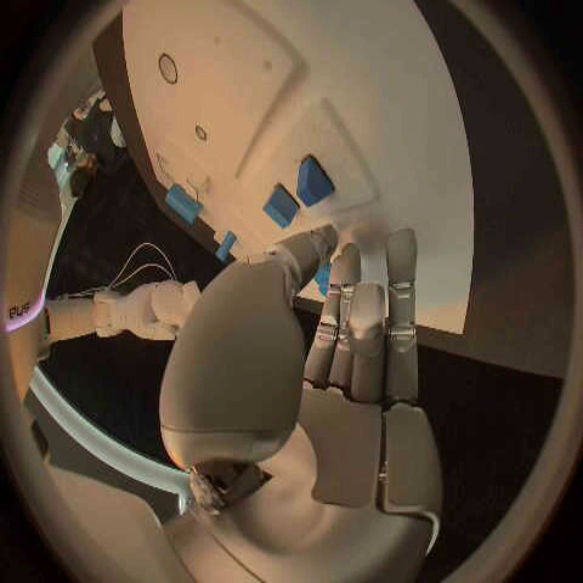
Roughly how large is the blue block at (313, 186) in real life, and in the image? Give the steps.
Actual size ≈ 2.0 cm
Edges: (300, 167), (322, 199)
Size in the image = √((322 - 300)² + (199 - 167)²) = 39 px
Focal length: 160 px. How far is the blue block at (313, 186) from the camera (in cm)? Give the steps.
Depth = focal length · actual size / size in the image = 160 · 2.0 / 39 = 8.2 cm
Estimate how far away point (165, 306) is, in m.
0.282
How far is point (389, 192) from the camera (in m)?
0.077
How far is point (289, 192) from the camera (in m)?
0.115
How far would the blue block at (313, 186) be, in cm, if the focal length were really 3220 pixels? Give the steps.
Depth = focal length · actual size / size in the image = 3220 · 2.0 / 39 = 165.1 cm
